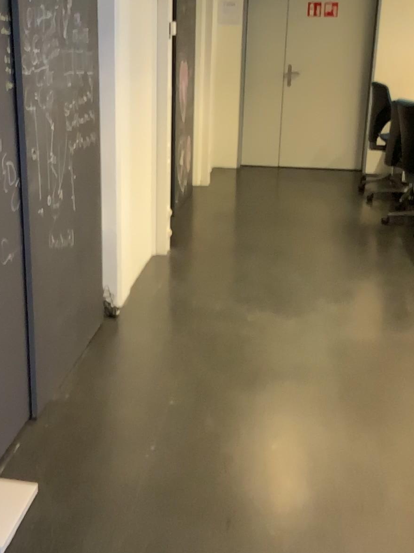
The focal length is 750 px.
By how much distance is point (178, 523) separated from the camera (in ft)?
7.97

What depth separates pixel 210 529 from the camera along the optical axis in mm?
2402

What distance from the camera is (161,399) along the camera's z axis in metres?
3.18

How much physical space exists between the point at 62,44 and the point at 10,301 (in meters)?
1.08

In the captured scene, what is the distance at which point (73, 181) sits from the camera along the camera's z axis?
10.8ft

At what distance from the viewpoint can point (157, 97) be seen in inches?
193

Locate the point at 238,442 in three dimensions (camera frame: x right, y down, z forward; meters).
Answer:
(0.12, 0.63, 2.89)

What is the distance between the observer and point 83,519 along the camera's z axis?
2.43 metres

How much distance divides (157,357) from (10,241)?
1156 mm

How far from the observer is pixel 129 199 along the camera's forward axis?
14.1ft

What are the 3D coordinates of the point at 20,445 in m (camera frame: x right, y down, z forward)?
(-0.69, 0.63, 2.82)

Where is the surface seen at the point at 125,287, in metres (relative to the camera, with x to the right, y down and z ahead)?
(-0.47, 0.06, 4.31)

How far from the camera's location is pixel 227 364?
3520mm

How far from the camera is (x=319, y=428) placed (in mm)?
3007
